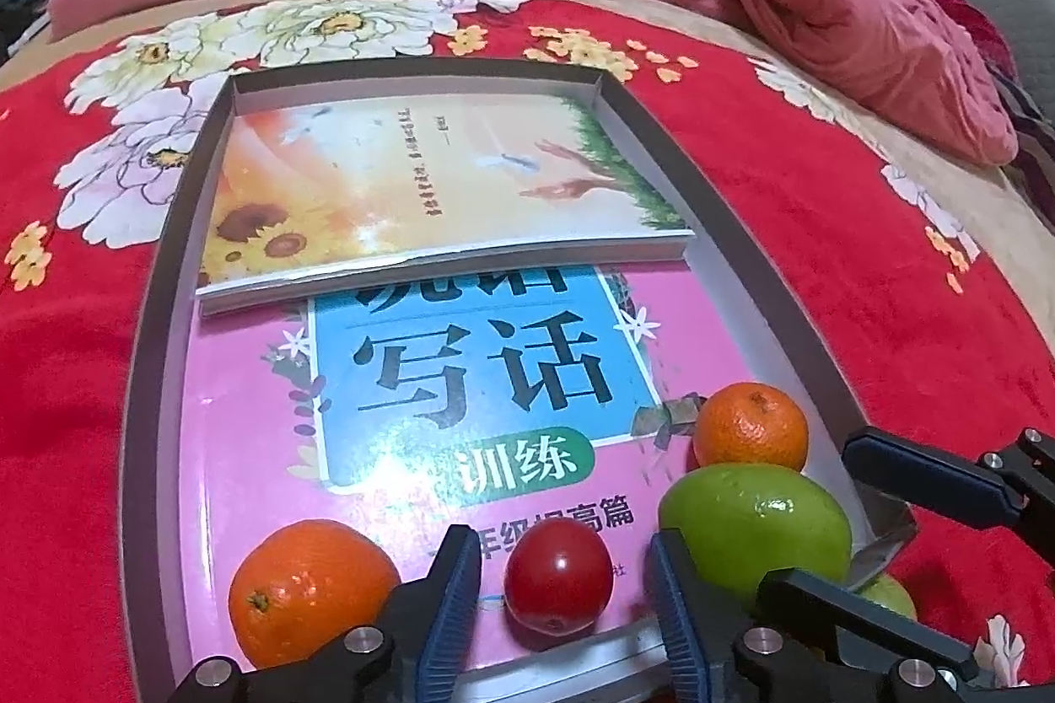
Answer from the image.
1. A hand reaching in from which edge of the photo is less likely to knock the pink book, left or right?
right
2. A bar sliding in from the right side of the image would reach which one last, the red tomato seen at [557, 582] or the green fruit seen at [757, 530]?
the red tomato
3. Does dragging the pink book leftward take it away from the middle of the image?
yes
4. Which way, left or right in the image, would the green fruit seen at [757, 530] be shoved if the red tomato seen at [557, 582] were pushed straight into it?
right
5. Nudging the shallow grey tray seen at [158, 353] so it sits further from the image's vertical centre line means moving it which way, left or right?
left
